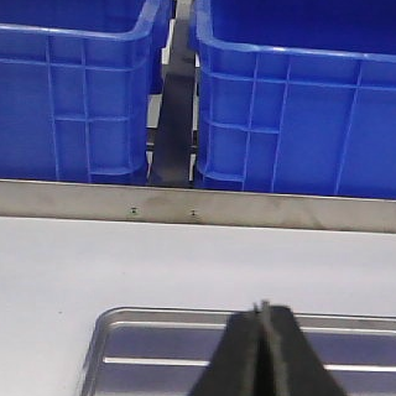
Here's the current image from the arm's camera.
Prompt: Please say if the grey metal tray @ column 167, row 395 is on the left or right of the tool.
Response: My answer: left.

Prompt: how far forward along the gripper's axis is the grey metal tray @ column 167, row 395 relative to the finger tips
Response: 209 millimeters in the pointing direction.

